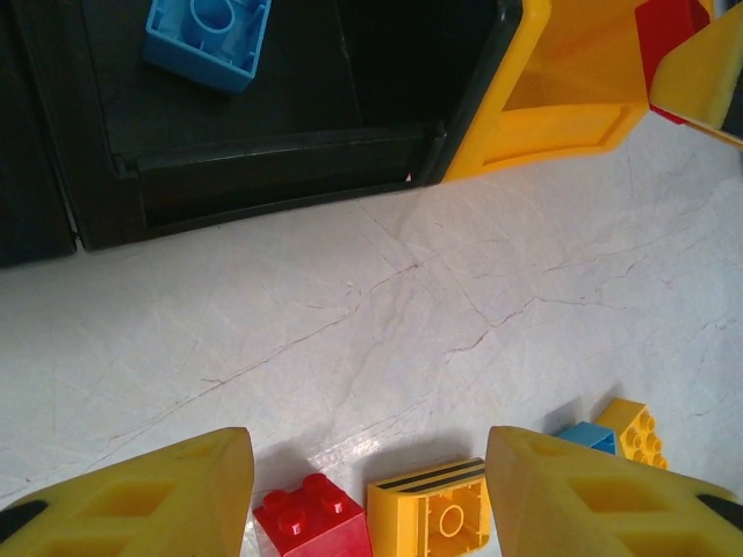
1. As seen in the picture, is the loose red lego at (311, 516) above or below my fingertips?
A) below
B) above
A
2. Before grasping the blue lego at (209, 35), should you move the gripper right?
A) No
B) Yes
A
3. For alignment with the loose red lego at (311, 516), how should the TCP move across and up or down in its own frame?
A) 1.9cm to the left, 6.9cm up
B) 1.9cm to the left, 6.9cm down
B
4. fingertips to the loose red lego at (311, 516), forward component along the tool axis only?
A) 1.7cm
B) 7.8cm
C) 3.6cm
C
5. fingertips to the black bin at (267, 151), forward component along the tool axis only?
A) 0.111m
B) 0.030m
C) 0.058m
C
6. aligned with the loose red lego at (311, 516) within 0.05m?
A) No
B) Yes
A
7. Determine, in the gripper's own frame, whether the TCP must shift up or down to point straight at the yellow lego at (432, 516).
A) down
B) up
A
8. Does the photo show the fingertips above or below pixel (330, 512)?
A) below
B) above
B
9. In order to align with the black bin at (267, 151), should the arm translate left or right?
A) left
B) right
A
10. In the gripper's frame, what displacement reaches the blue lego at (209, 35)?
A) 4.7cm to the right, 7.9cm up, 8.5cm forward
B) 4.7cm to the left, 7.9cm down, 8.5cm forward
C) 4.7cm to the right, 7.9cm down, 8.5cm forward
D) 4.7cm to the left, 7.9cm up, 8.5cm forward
D
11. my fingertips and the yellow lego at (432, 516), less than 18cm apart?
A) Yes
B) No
A
